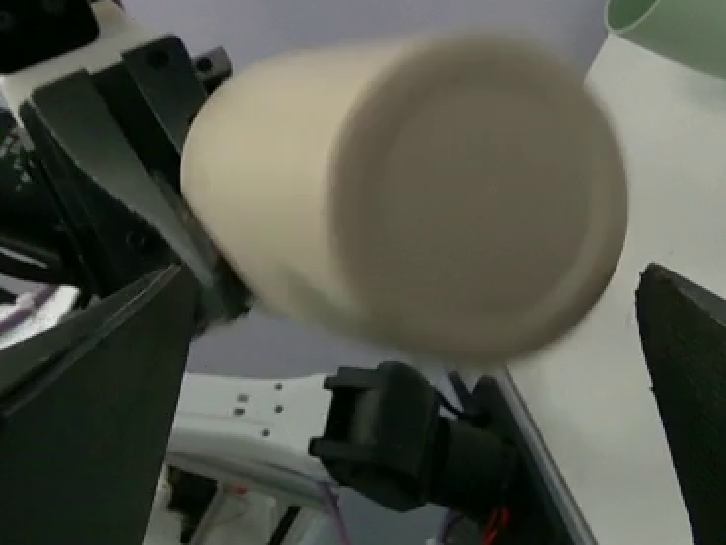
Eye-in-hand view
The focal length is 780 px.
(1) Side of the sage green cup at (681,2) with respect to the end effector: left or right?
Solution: right
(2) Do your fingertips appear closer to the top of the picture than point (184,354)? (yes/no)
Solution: yes
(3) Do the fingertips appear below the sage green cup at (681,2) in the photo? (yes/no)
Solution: yes
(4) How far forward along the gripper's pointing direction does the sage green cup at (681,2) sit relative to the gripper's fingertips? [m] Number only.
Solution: 0.299
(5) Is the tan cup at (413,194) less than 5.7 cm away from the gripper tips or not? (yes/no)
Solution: yes
